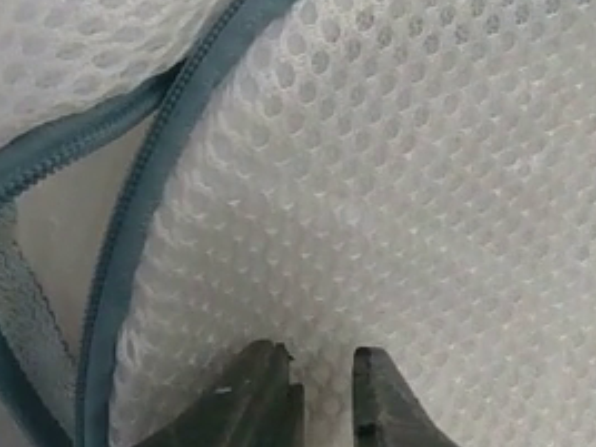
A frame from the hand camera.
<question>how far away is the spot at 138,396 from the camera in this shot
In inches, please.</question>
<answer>5.2 in.</answer>
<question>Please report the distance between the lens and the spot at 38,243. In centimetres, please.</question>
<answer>14.8 cm.</answer>
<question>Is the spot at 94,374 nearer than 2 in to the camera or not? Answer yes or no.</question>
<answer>No.</answer>
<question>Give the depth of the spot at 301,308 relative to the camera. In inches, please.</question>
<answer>5.5 in.</answer>
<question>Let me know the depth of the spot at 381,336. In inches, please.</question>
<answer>5.8 in.</answer>
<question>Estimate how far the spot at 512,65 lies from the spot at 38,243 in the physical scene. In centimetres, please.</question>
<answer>7.5 cm.</answer>
